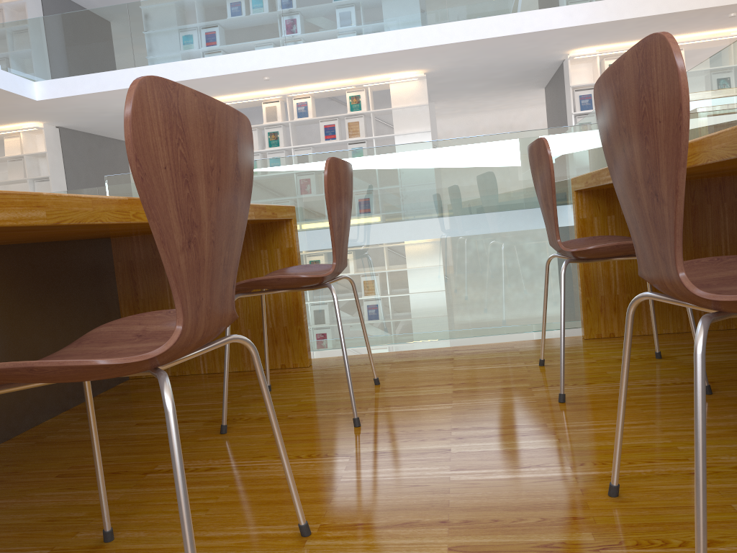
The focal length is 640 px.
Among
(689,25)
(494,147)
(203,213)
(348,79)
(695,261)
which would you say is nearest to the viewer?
(203,213)

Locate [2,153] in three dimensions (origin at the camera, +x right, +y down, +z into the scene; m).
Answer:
(-6.31, -2.13, 11.00)

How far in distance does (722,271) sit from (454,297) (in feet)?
4.86

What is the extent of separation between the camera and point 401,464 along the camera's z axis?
53.2 inches

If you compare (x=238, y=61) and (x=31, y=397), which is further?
(x=238, y=61)

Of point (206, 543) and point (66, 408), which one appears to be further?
point (66, 408)

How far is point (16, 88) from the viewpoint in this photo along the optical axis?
7.24 metres

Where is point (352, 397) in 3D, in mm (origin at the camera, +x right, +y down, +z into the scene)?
(-42, 311, 1638)

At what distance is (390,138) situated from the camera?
8434 millimetres

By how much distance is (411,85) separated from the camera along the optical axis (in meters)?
8.10

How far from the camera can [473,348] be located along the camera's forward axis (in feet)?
8.02

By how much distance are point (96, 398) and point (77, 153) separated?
27.6 feet

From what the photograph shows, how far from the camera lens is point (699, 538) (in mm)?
715

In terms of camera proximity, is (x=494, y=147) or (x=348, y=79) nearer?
(x=494, y=147)

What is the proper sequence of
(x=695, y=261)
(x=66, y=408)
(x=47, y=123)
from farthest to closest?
1. (x=47, y=123)
2. (x=66, y=408)
3. (x=695, y=261)

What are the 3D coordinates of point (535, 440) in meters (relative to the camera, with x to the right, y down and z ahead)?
(0.37, 0.36, 1.42)

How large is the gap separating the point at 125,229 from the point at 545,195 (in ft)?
3.57

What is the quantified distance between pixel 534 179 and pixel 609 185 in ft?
1.07

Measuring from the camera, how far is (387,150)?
2434mm

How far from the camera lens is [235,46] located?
7.26 metres

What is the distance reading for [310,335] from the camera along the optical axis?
8.25ft

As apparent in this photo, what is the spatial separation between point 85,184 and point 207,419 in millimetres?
8960

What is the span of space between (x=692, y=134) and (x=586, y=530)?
185cm
